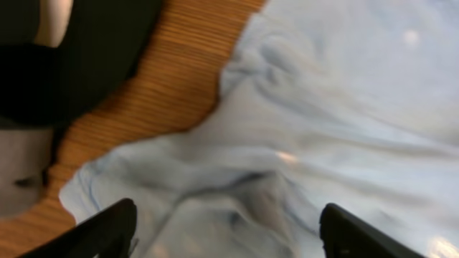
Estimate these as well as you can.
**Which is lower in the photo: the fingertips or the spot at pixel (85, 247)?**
The spot at pixel (85, 247).

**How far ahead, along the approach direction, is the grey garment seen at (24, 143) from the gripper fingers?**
5.2 centimeters.

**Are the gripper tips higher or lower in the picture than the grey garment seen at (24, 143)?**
Lower.

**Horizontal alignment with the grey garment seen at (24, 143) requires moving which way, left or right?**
Left.

